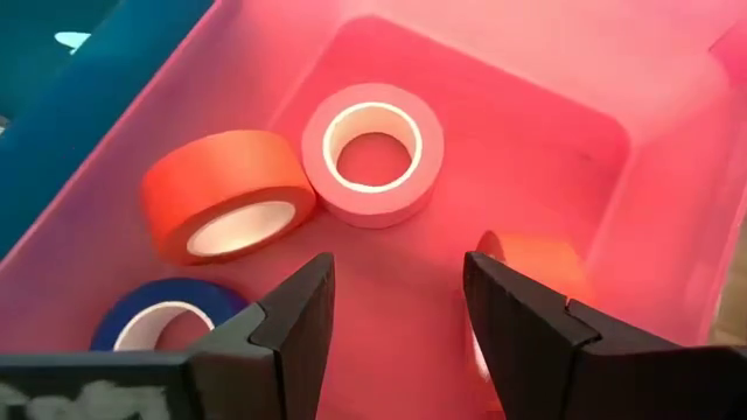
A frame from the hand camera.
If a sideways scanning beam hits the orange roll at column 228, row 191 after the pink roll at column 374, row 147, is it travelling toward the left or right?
left

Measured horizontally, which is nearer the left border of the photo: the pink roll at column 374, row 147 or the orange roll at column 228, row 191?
the orange roll

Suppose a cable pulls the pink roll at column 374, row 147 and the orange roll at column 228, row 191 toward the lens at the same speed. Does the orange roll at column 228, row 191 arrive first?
yes

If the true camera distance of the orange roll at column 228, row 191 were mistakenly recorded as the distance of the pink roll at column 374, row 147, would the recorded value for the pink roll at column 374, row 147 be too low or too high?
too low

